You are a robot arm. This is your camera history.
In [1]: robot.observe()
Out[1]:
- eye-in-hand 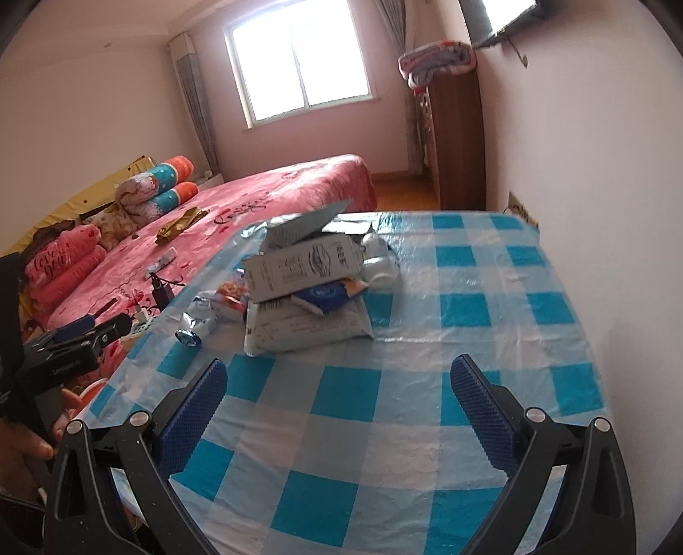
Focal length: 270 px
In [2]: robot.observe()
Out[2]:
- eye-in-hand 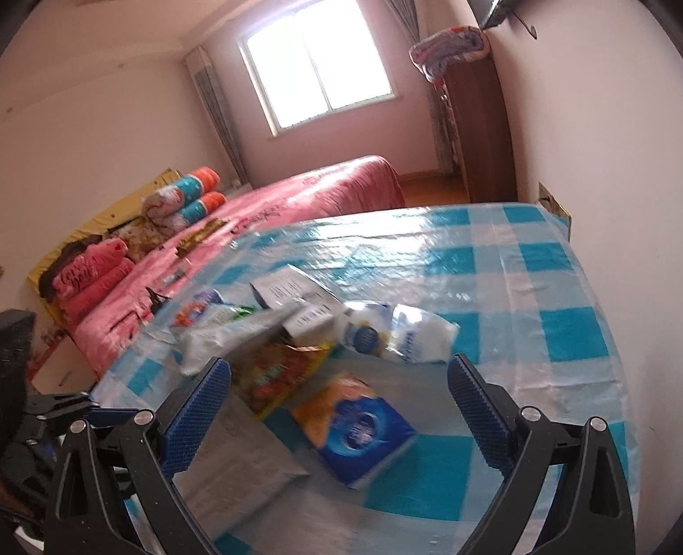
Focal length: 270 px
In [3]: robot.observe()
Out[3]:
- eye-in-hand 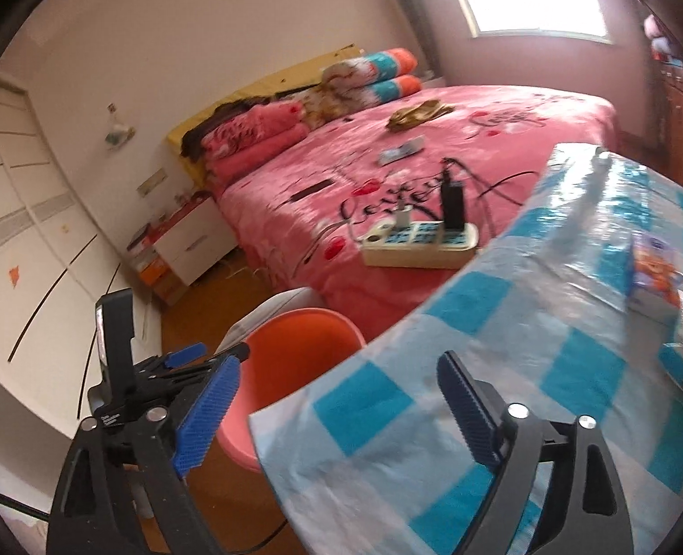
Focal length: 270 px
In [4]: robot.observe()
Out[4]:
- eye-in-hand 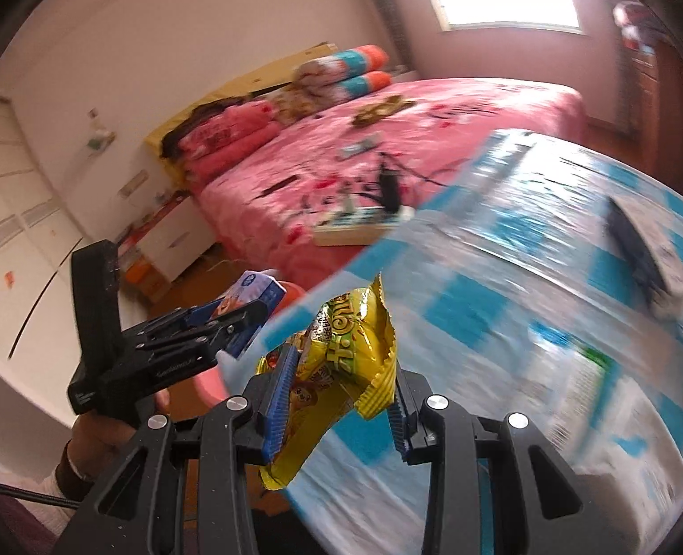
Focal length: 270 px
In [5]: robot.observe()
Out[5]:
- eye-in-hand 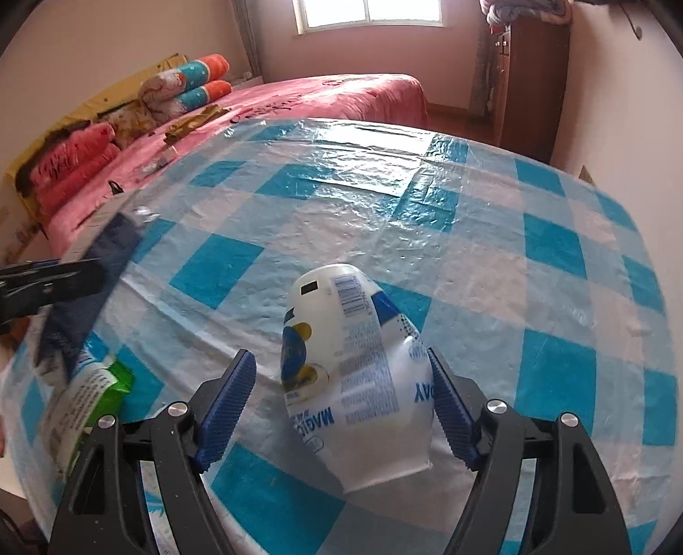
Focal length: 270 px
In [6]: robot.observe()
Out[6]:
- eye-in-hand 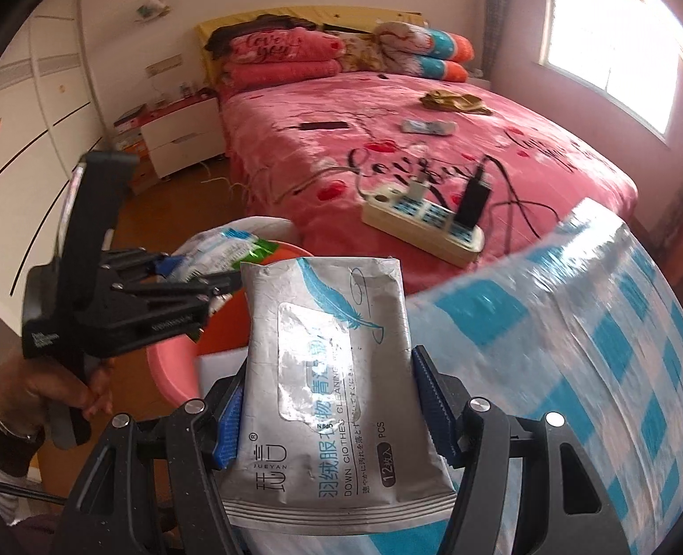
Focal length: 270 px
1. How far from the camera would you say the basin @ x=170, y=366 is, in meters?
Around 0.23 metres
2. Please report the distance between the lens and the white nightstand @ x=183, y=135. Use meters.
Around 1.28 metres
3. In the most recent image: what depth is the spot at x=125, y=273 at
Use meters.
Around 0.16 metres
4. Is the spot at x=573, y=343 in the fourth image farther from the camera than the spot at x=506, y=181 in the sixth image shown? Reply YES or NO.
NO
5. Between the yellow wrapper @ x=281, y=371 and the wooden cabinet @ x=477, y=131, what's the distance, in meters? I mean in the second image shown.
Around 1.55 metres
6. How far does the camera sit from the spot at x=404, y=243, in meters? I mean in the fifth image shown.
Around 0.17 metres
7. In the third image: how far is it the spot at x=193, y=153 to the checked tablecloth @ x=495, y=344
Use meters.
Around 1.79 metres
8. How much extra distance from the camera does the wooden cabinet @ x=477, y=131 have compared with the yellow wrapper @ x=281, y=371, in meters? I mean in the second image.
Around 1.02 metres
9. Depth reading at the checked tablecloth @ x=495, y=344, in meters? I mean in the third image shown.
Around 0.16 metres
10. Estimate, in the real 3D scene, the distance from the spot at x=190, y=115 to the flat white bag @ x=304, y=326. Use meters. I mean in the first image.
Around 3.44 metres
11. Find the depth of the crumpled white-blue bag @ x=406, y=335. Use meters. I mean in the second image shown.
Around 0.19 metres
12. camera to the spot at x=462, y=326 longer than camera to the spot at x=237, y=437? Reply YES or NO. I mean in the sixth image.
YES
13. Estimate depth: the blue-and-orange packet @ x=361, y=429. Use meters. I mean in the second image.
Around 0.15 metres
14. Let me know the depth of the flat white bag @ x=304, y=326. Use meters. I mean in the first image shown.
Around 0.28 metres
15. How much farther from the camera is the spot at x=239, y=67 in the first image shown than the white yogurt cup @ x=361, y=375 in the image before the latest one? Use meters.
2.17 metres
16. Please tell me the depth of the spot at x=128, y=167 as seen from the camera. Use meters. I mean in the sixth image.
Around 0.09 metres
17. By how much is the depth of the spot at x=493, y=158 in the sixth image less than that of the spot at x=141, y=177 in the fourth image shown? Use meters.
1.00 metres
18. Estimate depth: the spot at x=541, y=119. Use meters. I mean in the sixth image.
Around 1.07 metres
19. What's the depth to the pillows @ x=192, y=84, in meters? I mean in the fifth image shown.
Around 1.40 metres
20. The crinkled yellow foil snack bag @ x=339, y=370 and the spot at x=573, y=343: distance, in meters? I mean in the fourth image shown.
Around 0.18 metres
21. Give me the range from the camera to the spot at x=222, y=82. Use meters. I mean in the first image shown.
Around 2.31 metres
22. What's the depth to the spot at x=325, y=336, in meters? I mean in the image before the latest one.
Around 0.10 metres
